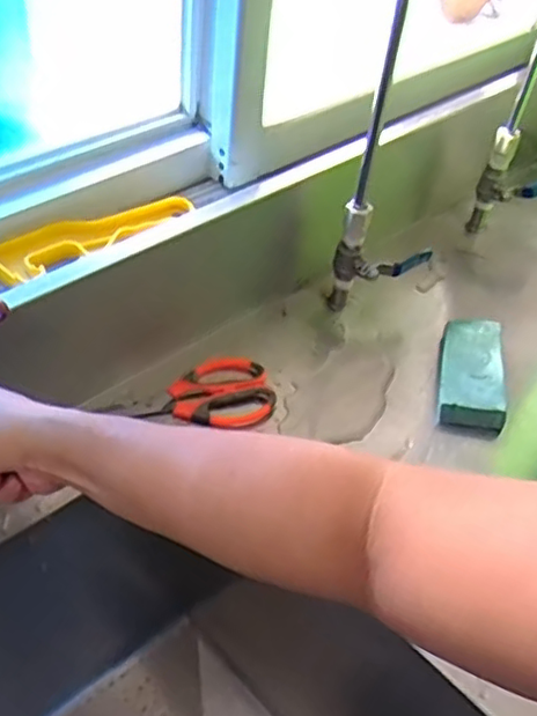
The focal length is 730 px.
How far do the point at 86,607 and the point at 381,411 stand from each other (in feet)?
2.435

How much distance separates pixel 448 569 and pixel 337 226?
57.5 cm

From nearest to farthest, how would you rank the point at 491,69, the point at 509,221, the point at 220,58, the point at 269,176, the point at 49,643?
the point at 220,58 → the point at 269,176 → the point at 509,221 → the point at 491,69 → the point at 49,643

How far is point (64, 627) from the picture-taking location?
1223 millimetres

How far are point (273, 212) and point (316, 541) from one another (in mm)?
522

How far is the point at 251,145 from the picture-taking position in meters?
0.786

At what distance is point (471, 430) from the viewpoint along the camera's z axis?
0.735 metres

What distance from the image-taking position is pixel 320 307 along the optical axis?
0.858 meters

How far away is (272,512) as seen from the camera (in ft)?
1.248

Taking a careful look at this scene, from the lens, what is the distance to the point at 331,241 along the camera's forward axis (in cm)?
85.2

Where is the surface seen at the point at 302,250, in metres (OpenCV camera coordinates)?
(0.039, -0.124, 0.863)

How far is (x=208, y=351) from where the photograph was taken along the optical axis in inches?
30.53

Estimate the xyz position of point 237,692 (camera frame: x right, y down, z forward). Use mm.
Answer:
(-39, 423, 887)

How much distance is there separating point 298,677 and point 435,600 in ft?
1.821

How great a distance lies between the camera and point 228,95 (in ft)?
2.363

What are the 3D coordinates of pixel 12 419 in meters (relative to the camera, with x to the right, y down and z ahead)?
(-0.161, 0.039, 0.450)

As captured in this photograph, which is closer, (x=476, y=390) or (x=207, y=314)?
(x=476, y=390)

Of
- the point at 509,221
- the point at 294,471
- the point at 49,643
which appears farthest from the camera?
the point at 49,643

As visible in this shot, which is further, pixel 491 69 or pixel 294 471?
pixel 491 69

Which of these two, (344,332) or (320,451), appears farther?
(344,332)

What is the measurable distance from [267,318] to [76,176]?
0.825ft

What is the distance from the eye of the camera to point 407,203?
3.198 feet

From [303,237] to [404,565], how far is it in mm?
568
